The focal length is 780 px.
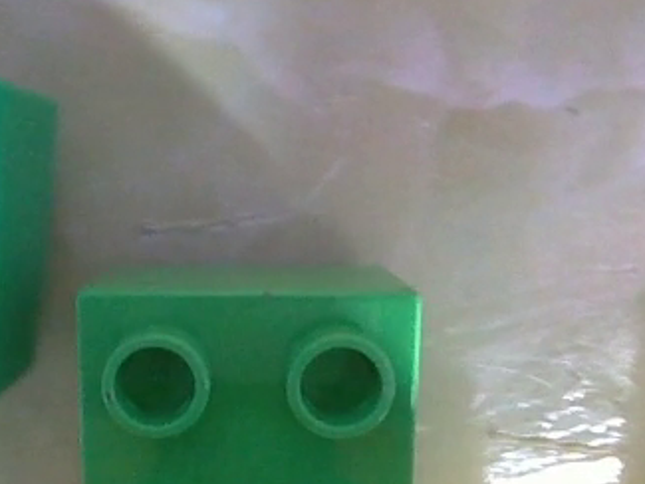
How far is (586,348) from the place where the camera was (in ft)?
0.320

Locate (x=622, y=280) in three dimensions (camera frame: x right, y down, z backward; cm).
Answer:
(3.5, 0.5, -9.7)

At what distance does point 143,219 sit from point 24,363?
2.2 cm

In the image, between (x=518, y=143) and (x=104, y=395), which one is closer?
(x=104, y=395)

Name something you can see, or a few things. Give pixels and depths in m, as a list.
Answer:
- green lego [247,463]: 0.072 m

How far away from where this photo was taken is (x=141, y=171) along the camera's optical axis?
0.301ft

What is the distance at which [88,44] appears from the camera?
0.090m

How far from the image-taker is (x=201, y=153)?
0.303ft

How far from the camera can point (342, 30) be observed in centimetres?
9.3

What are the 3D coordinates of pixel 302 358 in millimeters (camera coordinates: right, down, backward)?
(-2, 10, -70)

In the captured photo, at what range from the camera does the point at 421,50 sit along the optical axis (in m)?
0.093

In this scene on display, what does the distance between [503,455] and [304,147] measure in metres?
0.045

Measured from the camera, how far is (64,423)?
0.093 m

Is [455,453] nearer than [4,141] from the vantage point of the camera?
No

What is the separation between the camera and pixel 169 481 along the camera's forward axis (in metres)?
0.072

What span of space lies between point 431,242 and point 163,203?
3.2cm

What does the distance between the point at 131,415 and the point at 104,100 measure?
0.132ft
